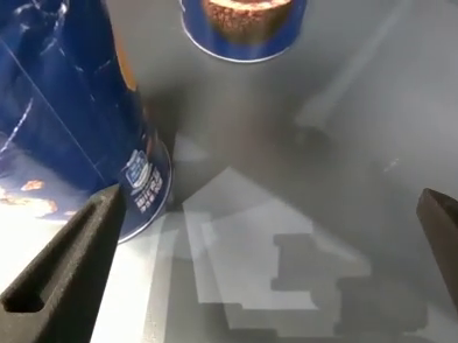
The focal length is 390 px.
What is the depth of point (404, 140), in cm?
20.8
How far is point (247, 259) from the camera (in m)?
0.179
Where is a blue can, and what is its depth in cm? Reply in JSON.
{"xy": [242, 30], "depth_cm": 19.2}
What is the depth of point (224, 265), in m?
0.178
